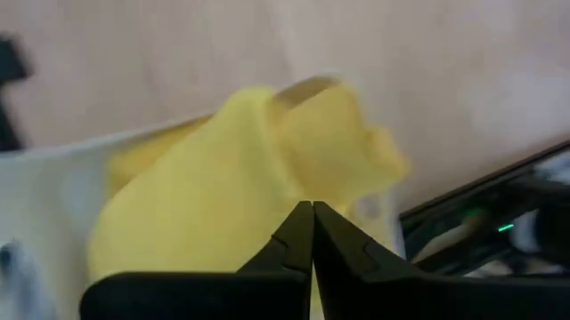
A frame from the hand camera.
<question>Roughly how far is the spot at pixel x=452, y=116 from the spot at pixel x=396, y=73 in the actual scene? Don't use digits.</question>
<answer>Seven centimetres.</answer>
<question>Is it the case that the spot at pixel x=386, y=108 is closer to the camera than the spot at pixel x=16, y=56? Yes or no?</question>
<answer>No.</answer>
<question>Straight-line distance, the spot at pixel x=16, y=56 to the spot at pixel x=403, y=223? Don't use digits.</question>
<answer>Twenty-nine centimetres.</answer>
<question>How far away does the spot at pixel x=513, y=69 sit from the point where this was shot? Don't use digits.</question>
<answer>Twenty-six centimetres.</answer>
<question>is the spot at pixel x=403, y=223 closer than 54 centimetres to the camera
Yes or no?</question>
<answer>Yes.</answer>
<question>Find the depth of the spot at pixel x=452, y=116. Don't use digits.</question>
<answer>Twenty-five centimetres.</answer>
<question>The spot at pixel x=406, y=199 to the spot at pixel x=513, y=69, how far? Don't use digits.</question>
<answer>Sixteen centimetres.</answer>
